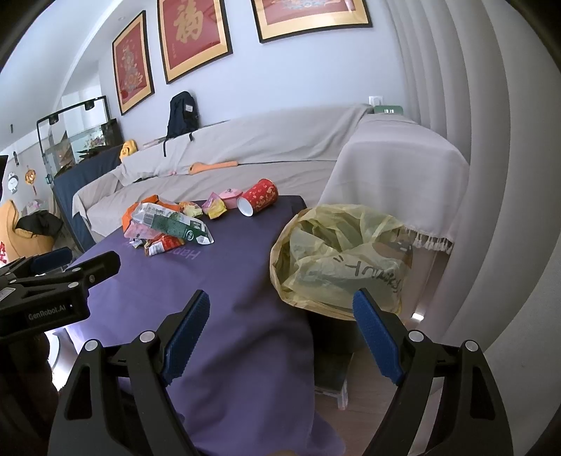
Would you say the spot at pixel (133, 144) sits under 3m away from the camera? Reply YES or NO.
YES.
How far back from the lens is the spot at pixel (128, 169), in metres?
~1.723m.
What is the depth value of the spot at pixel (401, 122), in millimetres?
~623mm.
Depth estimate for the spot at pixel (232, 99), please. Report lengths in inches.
~50.0in.
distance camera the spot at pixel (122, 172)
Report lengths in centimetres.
~172.2cm.
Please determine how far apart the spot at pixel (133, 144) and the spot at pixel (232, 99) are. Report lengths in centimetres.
~138.1cm.
